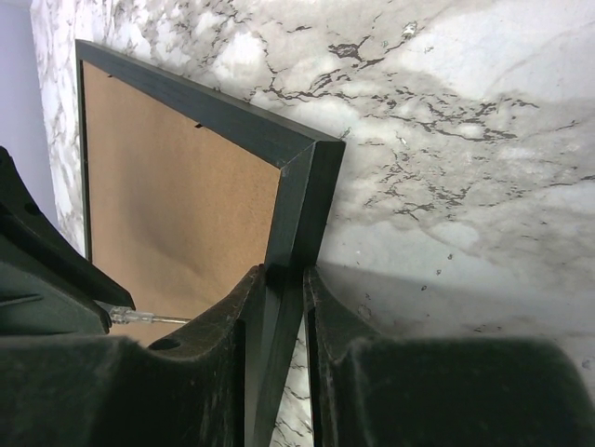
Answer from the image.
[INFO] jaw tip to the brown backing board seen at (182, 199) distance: 10 cm
